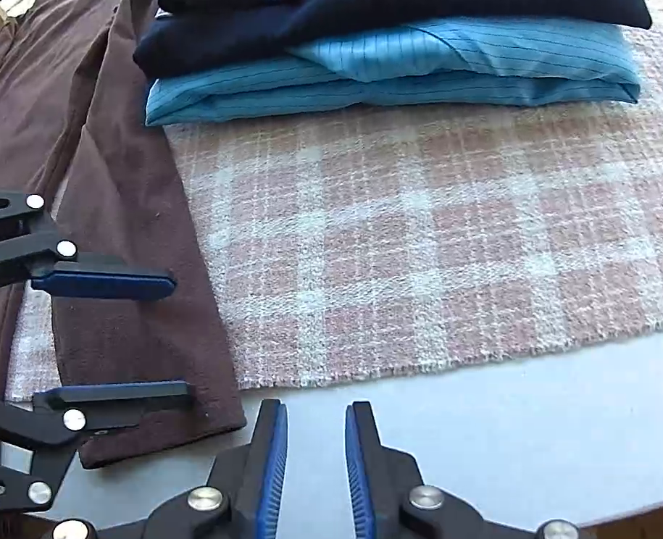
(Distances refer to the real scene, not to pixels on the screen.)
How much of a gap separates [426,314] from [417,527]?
0.107 m

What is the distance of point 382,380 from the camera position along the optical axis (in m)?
0.163

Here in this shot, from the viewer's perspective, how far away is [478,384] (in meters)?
0.154

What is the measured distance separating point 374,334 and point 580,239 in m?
0.095

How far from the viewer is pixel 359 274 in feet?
0.599

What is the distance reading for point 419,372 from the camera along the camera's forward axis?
161 millimetres

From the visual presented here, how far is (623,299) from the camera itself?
150 mm

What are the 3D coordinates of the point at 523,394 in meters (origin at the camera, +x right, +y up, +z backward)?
(0.071, -0.045, -0.148)

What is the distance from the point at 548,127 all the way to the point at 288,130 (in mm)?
130

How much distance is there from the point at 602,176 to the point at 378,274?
0.369ft

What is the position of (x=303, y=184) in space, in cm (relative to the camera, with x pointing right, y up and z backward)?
(-1.3, 4.0, -20.7)

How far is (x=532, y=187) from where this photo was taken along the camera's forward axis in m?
0.178

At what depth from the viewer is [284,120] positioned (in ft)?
0.743

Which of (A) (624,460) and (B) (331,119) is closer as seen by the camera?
(A) (624,460)

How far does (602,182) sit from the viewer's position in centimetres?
17.0

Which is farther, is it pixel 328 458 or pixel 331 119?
pixel 331 119

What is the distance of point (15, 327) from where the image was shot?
0.230m

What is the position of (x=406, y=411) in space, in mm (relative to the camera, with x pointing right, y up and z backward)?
(28, -52, -157)

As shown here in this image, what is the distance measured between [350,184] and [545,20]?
122 millimetres

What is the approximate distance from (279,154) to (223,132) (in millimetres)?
42

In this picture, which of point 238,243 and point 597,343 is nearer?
point 597,343
